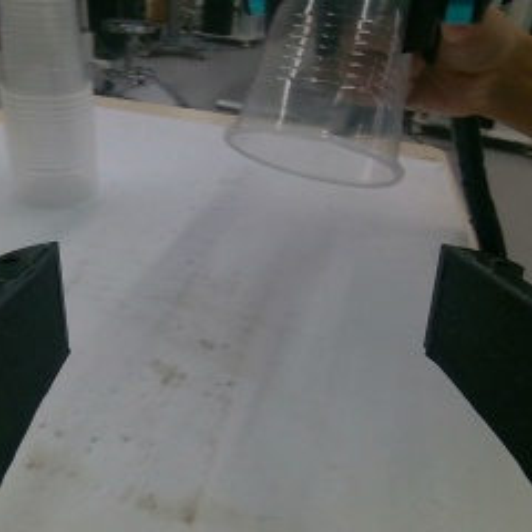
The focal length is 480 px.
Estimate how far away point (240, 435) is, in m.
0.224
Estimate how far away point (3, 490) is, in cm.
19.3
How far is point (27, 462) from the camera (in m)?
0.205
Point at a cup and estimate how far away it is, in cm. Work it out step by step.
Pixel: (315, 127)
Opposite edges: (252, 85), (404, 94)
Size in the image = sqrt((404 - 252)^2 + (94 - 85)^2) = 152 px
True size: about 5.4 cm
Distance from the camera = focal length * true size / size in the image = 480 * 5.4 / 152 = 17.1 cm
